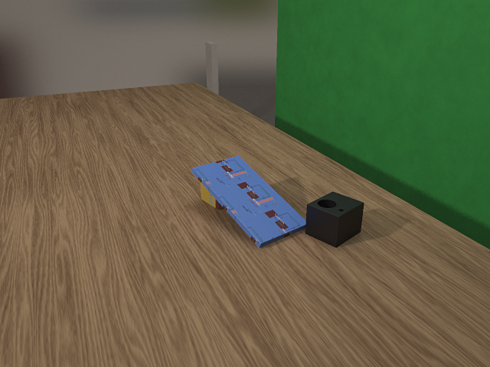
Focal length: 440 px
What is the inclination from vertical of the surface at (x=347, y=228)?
roughly 0°

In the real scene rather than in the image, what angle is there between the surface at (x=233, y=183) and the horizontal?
roughly 19°

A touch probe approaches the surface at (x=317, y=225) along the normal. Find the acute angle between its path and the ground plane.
roughly 0°

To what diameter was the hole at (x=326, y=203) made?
roughly 3 centimetres

